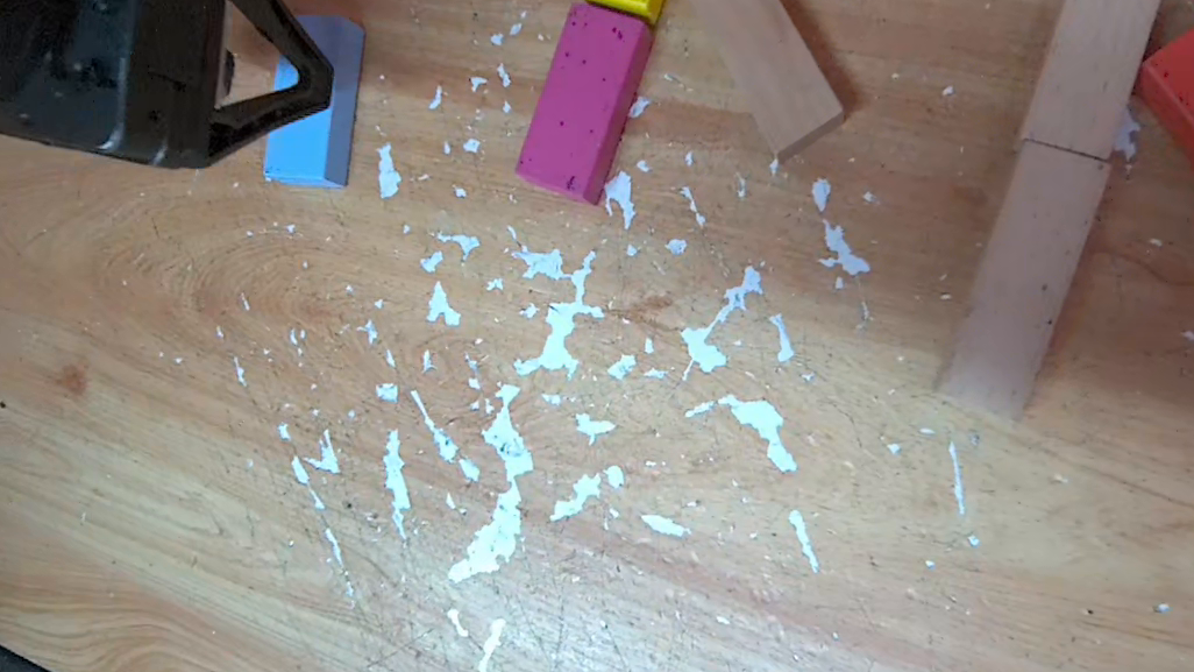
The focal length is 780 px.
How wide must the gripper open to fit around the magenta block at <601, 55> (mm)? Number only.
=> 32
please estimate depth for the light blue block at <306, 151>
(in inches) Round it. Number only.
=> 12
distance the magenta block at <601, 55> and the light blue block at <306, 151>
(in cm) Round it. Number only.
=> 13
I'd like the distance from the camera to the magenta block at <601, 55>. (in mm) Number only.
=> 273
